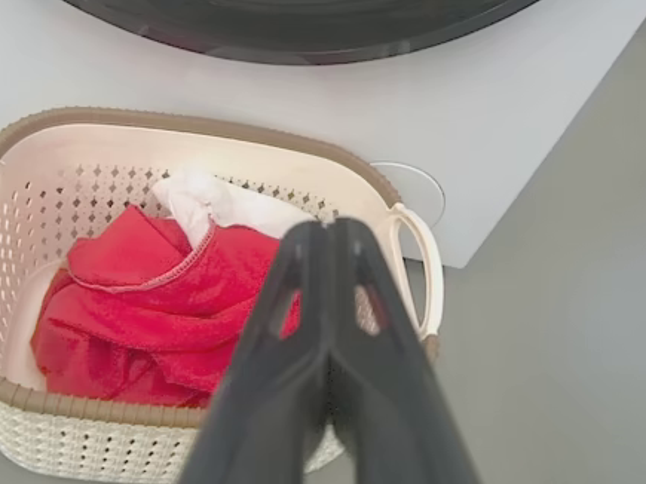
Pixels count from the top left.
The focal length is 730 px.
From where the picture was taken, the point at (211,158) is about 573 mm away.
The point at (637,103) has a depth from the camera of 1109 mm.
The camera is separated from the point at (382,126) by 573 mm.
Along the camera's viewing axis, the point at (18,293) is 530 mm out.
